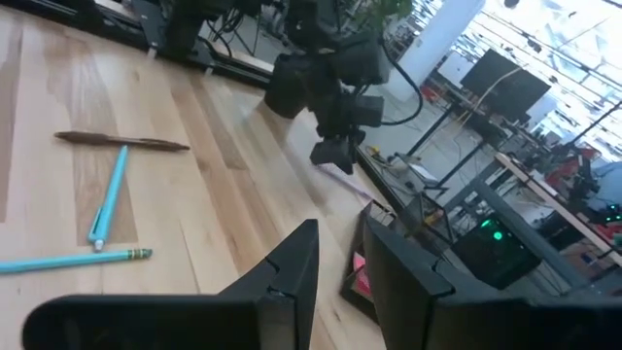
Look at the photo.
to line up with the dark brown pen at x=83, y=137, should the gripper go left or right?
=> left
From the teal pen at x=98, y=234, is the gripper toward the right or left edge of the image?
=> right
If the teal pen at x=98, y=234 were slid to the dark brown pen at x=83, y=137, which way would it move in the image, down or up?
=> up
